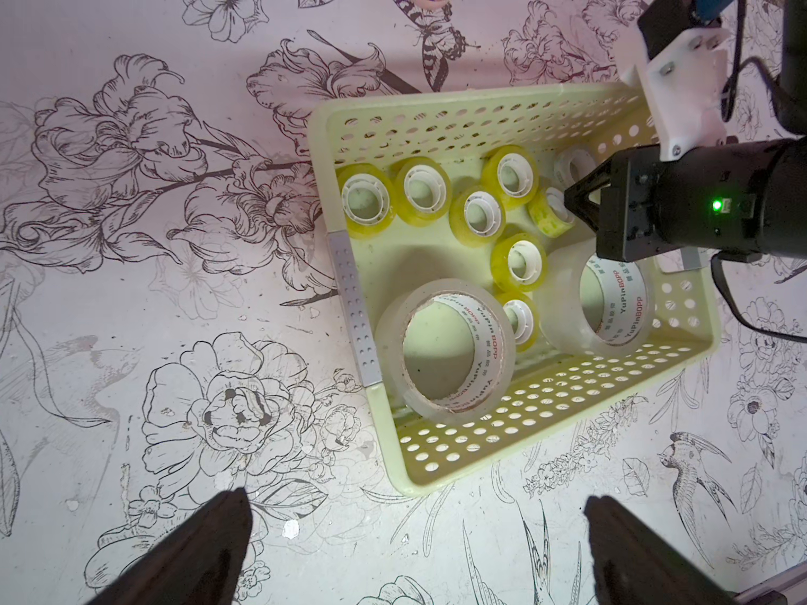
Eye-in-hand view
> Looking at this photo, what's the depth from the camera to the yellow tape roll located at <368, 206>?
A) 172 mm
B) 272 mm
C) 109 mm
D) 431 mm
B) 272 mm
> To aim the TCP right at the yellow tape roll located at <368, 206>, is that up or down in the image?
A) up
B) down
A) up
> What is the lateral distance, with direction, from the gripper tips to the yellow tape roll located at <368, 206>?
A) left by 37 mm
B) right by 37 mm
A) left by 37 mm
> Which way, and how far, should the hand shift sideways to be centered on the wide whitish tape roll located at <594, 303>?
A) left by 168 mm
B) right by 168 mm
B) right by 168 mm
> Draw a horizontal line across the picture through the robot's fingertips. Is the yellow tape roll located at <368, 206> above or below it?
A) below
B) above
B) above
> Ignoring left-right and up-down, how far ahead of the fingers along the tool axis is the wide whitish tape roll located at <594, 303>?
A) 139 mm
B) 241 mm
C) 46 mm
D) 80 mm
B) 241 mm
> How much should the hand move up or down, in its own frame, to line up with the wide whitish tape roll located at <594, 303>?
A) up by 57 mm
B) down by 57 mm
B) down by 57 mm
